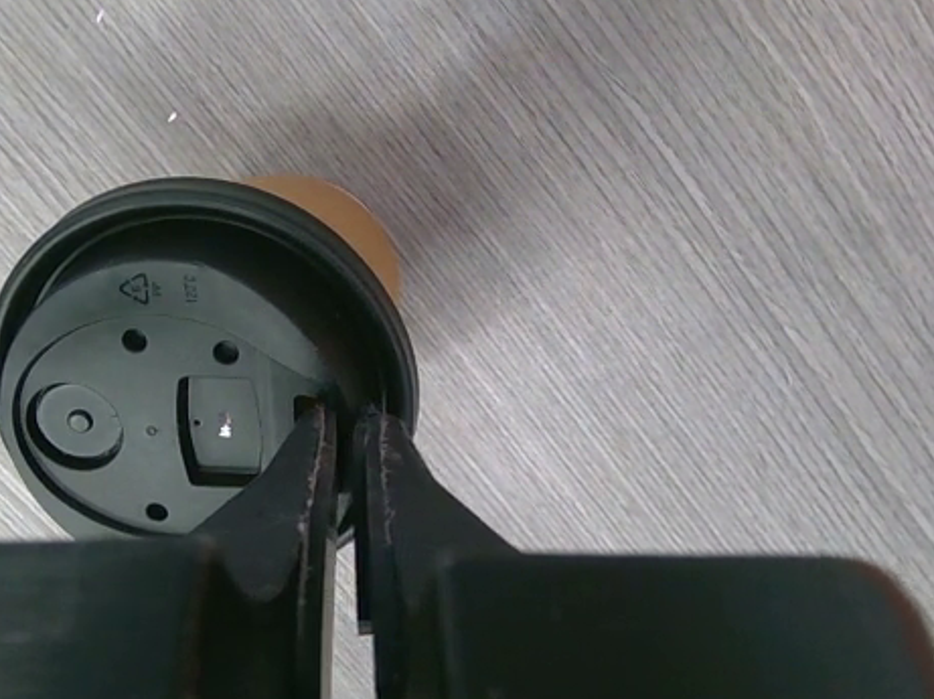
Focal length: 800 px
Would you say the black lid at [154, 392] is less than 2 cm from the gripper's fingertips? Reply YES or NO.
NO.

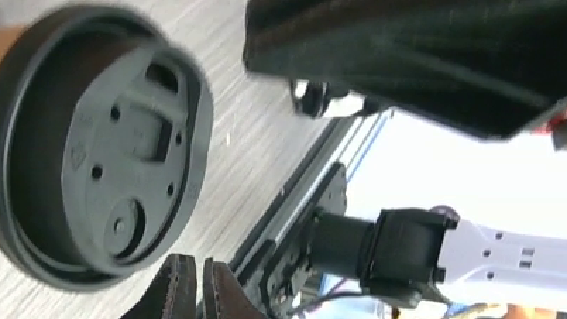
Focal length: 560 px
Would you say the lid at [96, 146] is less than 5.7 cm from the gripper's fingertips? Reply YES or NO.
YES.

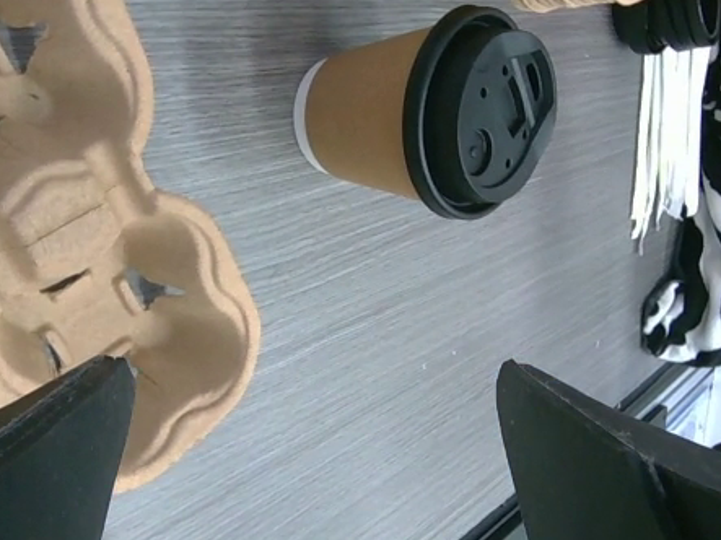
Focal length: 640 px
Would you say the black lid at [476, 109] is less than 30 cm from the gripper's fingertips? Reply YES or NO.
YES.

